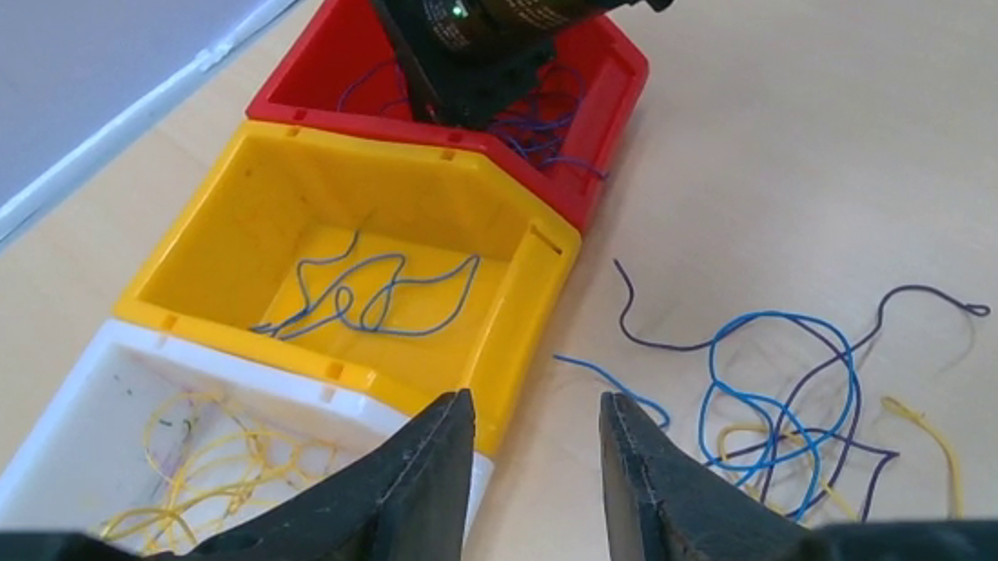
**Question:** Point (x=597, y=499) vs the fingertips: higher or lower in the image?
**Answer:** Lower.

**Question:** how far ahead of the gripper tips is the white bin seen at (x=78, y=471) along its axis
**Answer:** Approx. 0.063 m.

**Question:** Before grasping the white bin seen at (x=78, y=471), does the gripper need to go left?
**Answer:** Yes.

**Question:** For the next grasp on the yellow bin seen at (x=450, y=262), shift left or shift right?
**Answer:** Left.

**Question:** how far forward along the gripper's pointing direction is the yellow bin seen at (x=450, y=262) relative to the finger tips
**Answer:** Approx. 0.189 m.

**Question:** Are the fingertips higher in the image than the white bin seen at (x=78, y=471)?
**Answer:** Yes.

